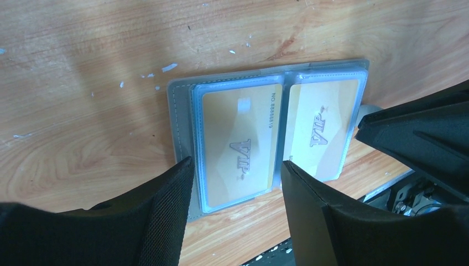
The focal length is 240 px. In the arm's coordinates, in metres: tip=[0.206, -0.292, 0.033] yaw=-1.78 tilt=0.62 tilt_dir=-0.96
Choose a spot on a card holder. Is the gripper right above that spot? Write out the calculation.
Card holder: pixel (227, 88)
Where the gripper would land: (230, 156)
Error right in the image: about -0.003 m
Error up in the image: about 0.045 m
Image right, in the arm's axes = (cos(yaw), sin(yaw)) = (cos(-1.78), sin(-1.78)) = (-0.208, -0.978)
Image up, in the arm's axes = (-sin(yaw), cos(yaw)) = (0.978, -0.208)
Move = error right * image right + error up * image up = -0.003 * (-0.208, -0.978) + 0.045 * (0.978, -0.208) = (0.045, -0.006) m
Target = tip + move = (0.206, -0.292) + (0.045, -0.006) = (0.251, -0.298) m
Distance to move = sqrt(0.045^2 + (-0.006)^2) = 0.045 m
Lined up (within 0.02 m)? 0.045 >= 0.02, so no
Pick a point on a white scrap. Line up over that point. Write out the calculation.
White scrap: pixel (173, 65)
Where the gripper would land: (230, 156)
Error right in the image: about -0.030 m
Error up in the image: about 0.058 m
Image right, in the arm's axes = (cos(yaw), sin(yaw)) = (cos(-1.78), sin(-1.78)) = (-0.208, -0.978)
Image up, in the arm's axes = (-sin(yaw), cos(yaw)) = (0.978, -0.208)
Move = error right * image right + error up * image up = -0.030 * (-0.208, -0.978) + 0.058 * (0.978, -0.208) = (0.063, 0.017) m
Target = tip + move = (0.206, -0.292) + (0.063, 0.017) = (0.269, -0.275) m
Distance to move = sqrt(0.063^2 + 0.017^2) = 0.065 m
Lined up already (within 0.02 m)? 0.065 >= 0.02, so no
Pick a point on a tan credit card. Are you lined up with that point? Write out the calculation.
Tan credit card: pixel (241, 110)
Where the gripper would land: (230, 156)
Error right in the image: about 0.007 m
Error up in the image: about 0.031 m
Image right, in the arm's axes = (cos(yaw), sin(yaw)) = (cos(-1.78), sin(-1.78)) = (-0.208, -0.978)
Image up, in the arm's axes = (-sin(yaw), cos(yaw)) = (0.978, -0.208)
Move = error right * image right + error up * image up = 0.007 * (-0.208, -0.978) + 0.031 * (0.978, -0.208) = (0.029, -0.013) m
Target = tip + move = (0.206, -0.292) + (0.029, -0.013) = (0.235, -0.305) m
Distance to move = sqrt(0.029^2 + (-0.013)^2) = 0.032 m
Lined up (within 0.02 m)? 0.032 >= 0.02, so no
